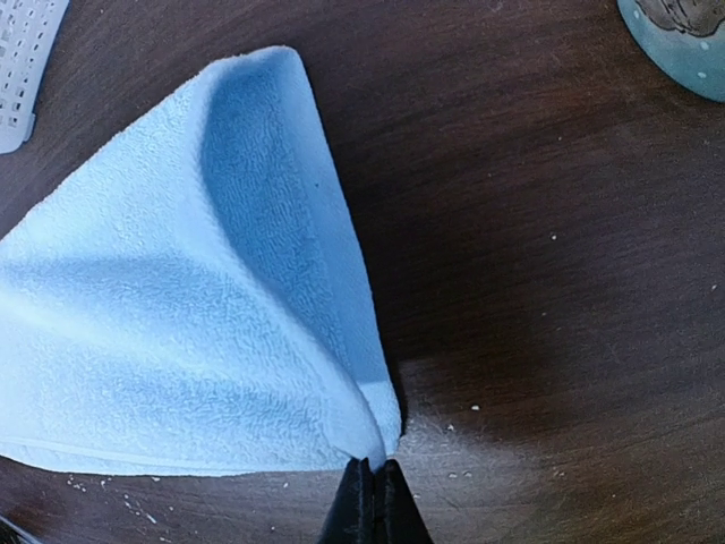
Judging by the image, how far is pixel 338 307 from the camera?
12.6 cm

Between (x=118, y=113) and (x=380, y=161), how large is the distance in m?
0.146

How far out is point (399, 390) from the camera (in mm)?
130

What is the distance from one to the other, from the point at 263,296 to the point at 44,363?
150 millimetres

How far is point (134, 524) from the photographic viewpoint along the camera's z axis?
0.602 feet

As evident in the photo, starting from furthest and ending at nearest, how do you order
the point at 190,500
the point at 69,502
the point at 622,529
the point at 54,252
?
the point at 69,502
the point at 190,500
the point at 54,252
the point at 622,529

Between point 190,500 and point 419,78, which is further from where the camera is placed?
point 190,500

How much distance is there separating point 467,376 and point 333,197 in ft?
0.249

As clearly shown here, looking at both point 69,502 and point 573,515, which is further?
point 69,502

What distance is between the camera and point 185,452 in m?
0.135

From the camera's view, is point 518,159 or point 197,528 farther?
point 197,528

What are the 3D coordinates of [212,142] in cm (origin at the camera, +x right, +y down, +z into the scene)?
(-5.3, -4.4, 12.0)

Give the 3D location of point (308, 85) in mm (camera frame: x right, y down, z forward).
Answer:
(-22, -69, 131)

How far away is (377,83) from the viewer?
0.410ft

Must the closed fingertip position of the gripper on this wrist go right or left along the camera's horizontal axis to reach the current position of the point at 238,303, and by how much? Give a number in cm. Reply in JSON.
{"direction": "left", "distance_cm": 4.4}

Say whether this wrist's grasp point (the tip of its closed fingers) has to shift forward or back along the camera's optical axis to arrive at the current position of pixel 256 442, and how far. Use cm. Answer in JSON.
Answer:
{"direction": "forward", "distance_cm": 3.4}

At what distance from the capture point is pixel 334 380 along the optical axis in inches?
4.43

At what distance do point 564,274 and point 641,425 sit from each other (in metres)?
0.066

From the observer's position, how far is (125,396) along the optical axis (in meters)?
0.138

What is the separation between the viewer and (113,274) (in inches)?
5.24

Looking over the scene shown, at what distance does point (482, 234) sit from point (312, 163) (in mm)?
62

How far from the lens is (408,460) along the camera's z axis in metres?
0.131

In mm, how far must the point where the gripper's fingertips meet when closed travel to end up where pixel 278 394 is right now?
45

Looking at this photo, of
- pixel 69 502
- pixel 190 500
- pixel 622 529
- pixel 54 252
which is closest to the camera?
pixel 622 529

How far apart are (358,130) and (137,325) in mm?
110

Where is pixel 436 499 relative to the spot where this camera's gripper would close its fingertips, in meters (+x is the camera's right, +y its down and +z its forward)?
(0.025, 0.034, 0.037)

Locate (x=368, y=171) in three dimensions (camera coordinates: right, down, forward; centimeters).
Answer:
(0.0, -3.3, 12.8)
